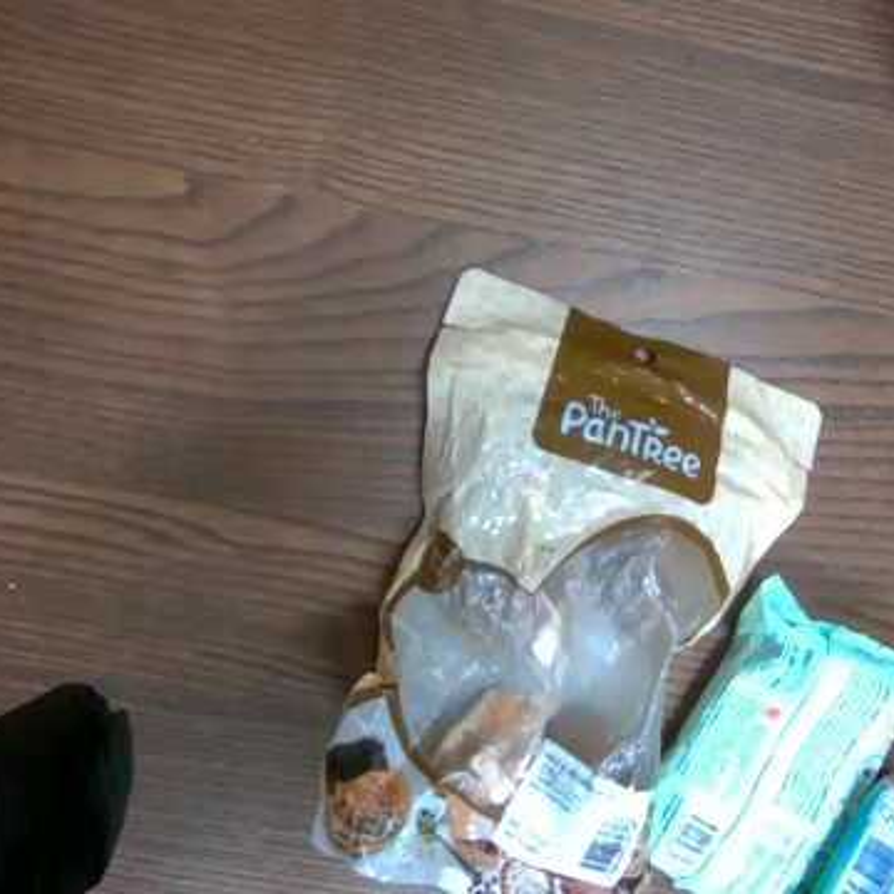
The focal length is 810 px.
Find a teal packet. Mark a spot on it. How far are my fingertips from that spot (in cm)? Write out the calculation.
Where the fingertips would meet: at (497, 734), depth ≈ 9.5 cm
Teal packet: at (790, 731), depth ≈ 30.2 cm
Forward = object depth - fingertip depth = 30.2 - 9.5 = 20.7 cm
Right of the fingertips ≈ 10.8 cm
Down from the fingertips ≈ 7.2 cm
Total distance = √(forward² + right² + down²) = √(20.7² + 10.8² + 7.2²) = 24.4 cm
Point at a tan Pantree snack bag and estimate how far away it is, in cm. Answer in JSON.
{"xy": [619, 455], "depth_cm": 28.5}
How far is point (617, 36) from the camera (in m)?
0.318
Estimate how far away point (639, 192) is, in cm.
31.9
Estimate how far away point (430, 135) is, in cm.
31.2
